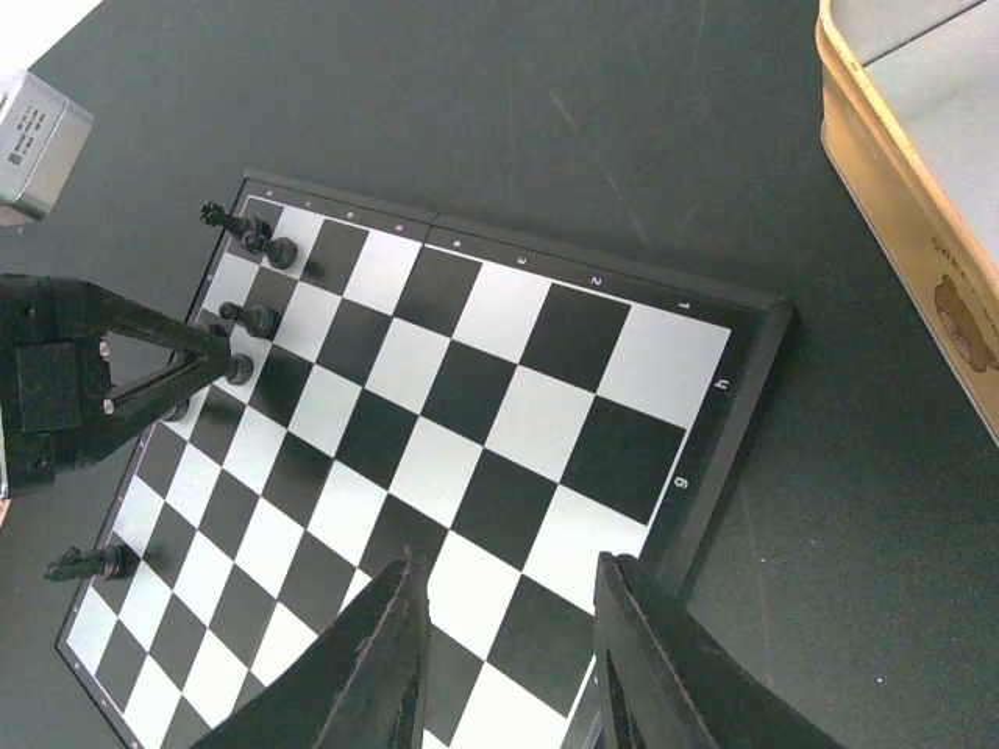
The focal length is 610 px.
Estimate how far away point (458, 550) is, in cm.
21.2
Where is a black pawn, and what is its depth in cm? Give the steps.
Position in the image: (258, 320)
Endpoints: (219, 308), (276, 327)
Apparent size = sqrt((276 - 219)^2 + (327 - 308)^2) = 60 px
True size ≈ 2.7 cm
Depth = focal length * true size / apparent size = 610 * 2.7 / 60 = 27.4 cm
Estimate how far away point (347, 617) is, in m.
0.071
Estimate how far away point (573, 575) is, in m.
0.190
